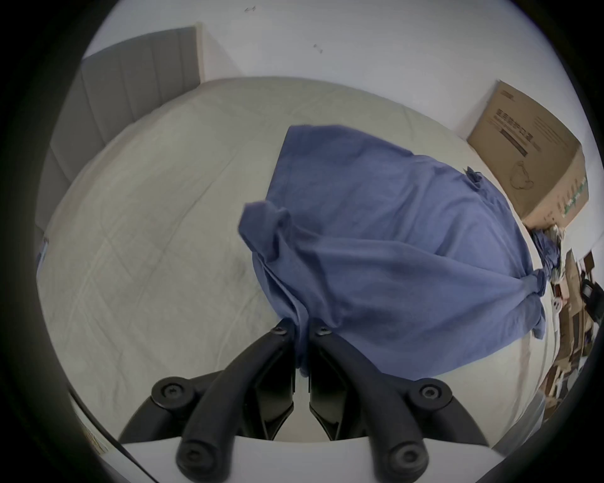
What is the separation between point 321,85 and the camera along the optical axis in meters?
0.525

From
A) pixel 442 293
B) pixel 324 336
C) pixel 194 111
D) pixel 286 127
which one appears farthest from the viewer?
pixel 194 111

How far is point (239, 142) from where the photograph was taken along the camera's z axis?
22.9 cm

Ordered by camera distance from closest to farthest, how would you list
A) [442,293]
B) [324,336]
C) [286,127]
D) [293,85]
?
[324,336] → [442,293] → [286,127] → [293,85]

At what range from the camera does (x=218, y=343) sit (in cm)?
10.7

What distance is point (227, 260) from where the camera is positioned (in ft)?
0.462

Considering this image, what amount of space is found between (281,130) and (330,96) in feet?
1.085

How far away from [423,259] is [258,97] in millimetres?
508

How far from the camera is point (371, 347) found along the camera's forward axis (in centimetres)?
11.7

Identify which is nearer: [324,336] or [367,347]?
[324,336]

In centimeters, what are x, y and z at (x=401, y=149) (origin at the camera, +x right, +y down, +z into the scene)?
(17.5, -16.4, 25.5)

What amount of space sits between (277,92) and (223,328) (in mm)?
585

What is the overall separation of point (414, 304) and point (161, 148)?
0.420 meters

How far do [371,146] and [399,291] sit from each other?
0.699ft

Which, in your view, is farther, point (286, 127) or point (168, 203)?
point (286, 127)

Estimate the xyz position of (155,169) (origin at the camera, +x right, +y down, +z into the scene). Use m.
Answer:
(-0.219, -0.109, 0.193)

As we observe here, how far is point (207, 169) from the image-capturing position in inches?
7.67

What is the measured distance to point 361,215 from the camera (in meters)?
0.176

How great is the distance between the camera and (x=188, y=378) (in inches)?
3.49

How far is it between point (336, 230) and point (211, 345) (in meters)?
0.143

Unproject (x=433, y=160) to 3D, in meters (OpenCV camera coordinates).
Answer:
(0.255, -0.159, 0.263)

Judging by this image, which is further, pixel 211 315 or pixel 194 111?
pixel 194 111

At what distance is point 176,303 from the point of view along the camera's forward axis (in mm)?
116
